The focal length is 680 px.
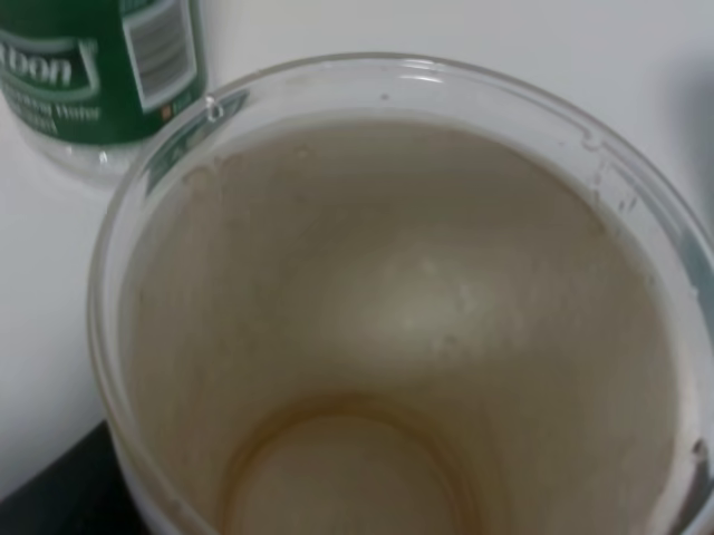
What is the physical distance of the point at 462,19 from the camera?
0.32 m

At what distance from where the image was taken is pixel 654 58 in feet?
1.06

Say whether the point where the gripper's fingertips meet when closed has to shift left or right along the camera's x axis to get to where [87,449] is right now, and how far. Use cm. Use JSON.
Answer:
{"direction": "left", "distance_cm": 3.9}

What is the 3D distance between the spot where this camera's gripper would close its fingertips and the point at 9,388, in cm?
12.4

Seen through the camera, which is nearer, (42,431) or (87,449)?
(87,449)

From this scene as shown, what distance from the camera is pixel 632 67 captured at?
31.6 cm

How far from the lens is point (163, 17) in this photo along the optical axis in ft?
0.62

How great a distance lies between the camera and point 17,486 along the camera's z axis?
0.18 m

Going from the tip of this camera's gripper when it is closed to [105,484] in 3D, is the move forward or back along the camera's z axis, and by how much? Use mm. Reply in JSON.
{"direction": "back", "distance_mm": 34}

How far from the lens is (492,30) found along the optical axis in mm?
317

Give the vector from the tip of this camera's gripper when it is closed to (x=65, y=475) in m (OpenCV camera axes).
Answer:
(-0.039, -0.004, -0.034)

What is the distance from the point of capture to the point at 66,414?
0.628 feet

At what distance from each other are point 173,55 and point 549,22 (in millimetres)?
197

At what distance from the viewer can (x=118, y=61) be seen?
0.19 m

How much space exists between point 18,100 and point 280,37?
0.388 ft

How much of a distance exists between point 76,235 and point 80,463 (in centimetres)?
14.9

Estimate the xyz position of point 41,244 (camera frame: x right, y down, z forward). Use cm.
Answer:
(-10.1, -0.8, 21.8)

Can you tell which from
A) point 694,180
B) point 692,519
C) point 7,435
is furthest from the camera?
point 694,180

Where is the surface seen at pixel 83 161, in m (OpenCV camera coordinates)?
(-0.091, -0.035, 0.226)

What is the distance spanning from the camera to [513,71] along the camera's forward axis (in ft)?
0.99

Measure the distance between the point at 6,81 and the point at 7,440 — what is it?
0.341 ft

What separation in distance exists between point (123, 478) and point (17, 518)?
1.6 cm

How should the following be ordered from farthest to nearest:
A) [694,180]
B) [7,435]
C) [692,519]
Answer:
[694,180] → [7,435] → [692,519]

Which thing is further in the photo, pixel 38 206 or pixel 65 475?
pixel 38 206

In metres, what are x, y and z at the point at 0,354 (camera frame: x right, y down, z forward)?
(-0.103, 0.025, 0.197)

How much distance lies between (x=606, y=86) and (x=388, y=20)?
102 millimetres

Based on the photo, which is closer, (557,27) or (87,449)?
(87,449)
